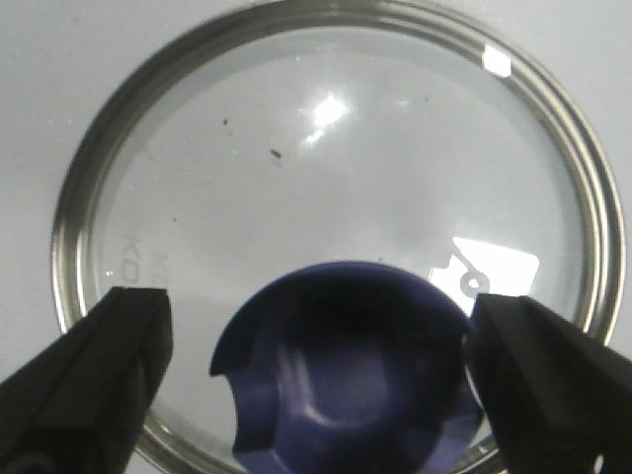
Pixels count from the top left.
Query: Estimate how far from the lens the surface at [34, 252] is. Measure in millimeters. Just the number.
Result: 160
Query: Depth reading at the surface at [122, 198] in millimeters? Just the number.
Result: 155
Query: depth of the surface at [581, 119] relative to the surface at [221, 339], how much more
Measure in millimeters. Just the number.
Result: 42
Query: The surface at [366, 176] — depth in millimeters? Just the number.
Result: 153
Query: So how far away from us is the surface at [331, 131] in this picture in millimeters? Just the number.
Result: 149
